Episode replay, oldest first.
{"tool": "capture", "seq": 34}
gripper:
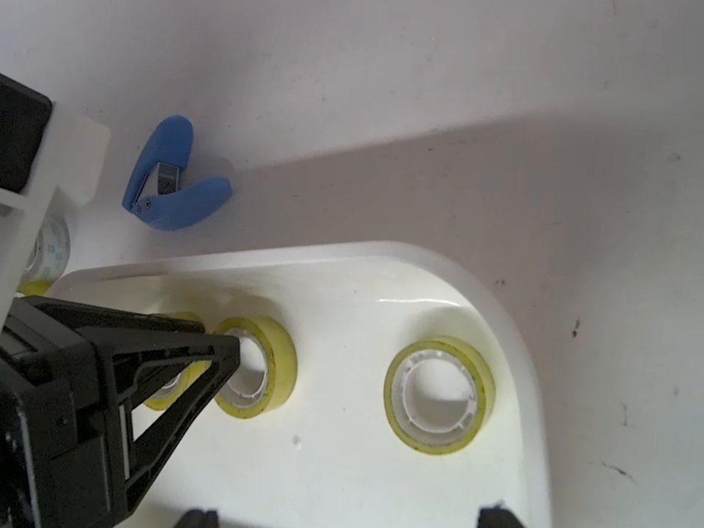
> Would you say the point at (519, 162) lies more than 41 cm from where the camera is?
No
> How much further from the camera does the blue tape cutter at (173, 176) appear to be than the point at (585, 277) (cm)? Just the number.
8.9
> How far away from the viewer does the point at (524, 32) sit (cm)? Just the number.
20.6
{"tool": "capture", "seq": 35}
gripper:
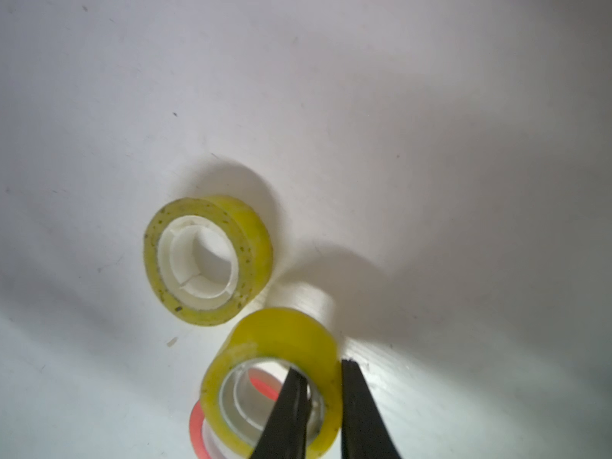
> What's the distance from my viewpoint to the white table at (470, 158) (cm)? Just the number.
8.4
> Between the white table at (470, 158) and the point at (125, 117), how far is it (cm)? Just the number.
13.8
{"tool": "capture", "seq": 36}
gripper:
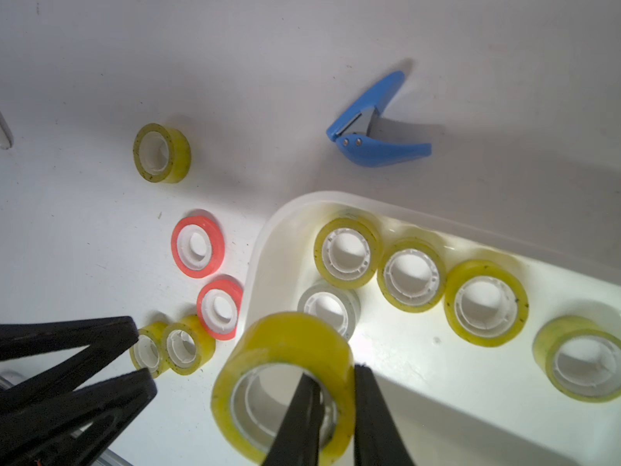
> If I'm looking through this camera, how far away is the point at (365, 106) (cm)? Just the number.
16.7
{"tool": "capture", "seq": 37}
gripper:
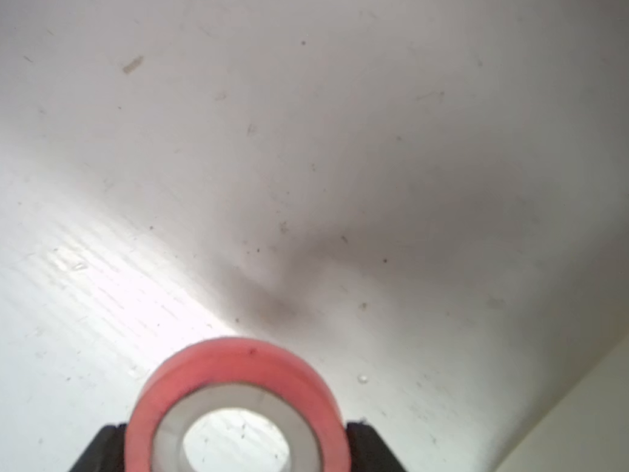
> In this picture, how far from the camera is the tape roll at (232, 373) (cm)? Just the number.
8.2
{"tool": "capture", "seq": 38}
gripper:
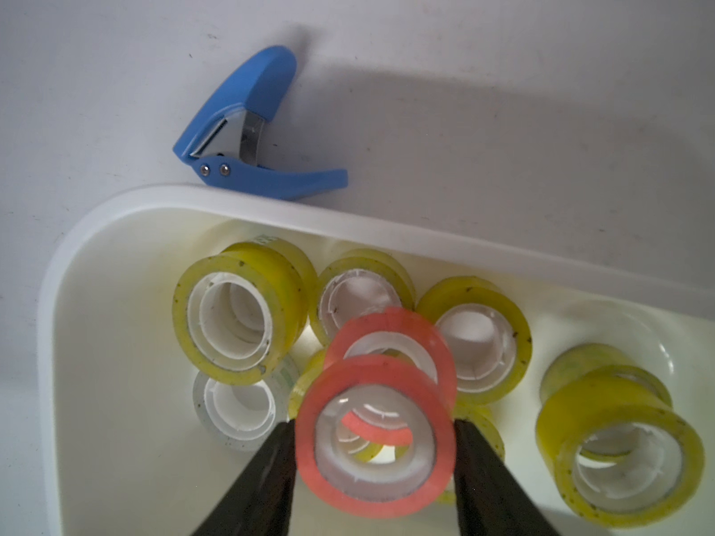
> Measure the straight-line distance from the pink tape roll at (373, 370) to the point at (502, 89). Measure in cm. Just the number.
11.6
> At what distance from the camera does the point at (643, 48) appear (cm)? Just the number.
10.9
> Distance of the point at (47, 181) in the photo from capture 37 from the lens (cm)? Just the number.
12.1
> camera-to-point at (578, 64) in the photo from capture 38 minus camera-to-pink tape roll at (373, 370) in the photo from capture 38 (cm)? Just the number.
3.1
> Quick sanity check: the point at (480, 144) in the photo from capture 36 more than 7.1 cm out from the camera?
Yes
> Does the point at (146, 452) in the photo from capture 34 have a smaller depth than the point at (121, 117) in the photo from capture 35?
No
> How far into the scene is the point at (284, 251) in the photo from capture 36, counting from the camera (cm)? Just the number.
18.5
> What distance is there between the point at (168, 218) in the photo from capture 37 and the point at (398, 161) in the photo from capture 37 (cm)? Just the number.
7.5
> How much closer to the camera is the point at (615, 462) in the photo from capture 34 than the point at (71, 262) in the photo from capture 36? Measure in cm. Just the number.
14.2
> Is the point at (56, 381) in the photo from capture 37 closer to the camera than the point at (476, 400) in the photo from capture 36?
Yes
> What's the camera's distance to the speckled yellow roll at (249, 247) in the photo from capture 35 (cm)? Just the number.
9.4
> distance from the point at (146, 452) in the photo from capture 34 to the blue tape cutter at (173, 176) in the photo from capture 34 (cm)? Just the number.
15.5
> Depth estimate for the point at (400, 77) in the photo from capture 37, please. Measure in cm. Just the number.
12.7
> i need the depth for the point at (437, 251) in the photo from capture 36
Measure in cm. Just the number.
17.3
